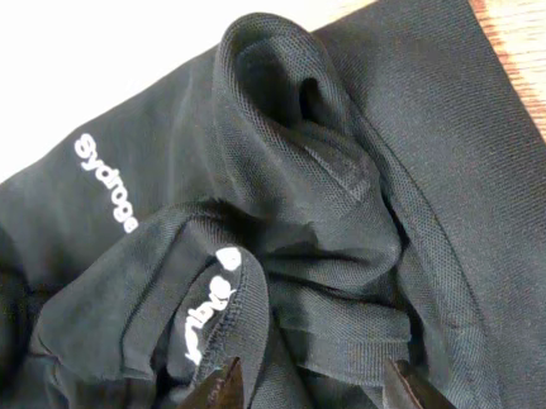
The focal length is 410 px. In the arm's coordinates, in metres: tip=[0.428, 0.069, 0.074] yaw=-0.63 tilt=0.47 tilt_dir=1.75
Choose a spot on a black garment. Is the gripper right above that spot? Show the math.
Black garment: pixel (333, 150)
Going straight down, the gripper lands at: (375, 312)
Gap right in the image ~ -0.011 m
Gap up in the image ~ 0.055 m
Image right, in the arm's axes = (cos(yaw), sin(yaw)) = (cos(-0.63), sin(-0.63)) = (0.808, -0.589)
Image up, in the arm's axes = (-sin(yaw), cos(yaw)) = (0.589, 0.808)
Move = gap right * image right + gap up * image up = -0.011 * (0.808, -0.589) + 0.055 * (0.589, 0.808) = (0.024, 0.051) m
New position = tip + move = (0.428, 0.069) + (0.024, 0.051) = (0.452, 0.120) m
Distance to move = sqrt(0.024**2 + 0.051**2) = 0.056 m
Lined up (within 0.02 m)? 0.056 >= 0.02, so no
